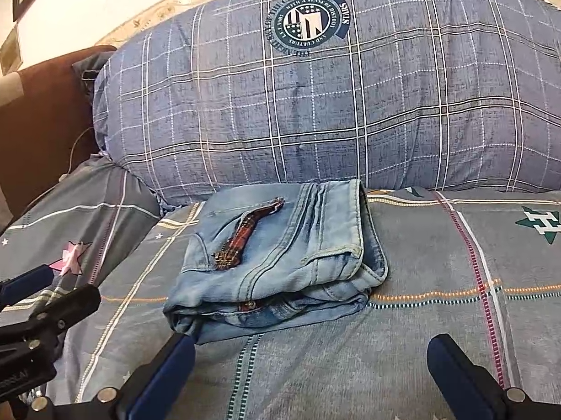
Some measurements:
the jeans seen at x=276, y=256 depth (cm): 26.4
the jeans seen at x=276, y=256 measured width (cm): 21.5
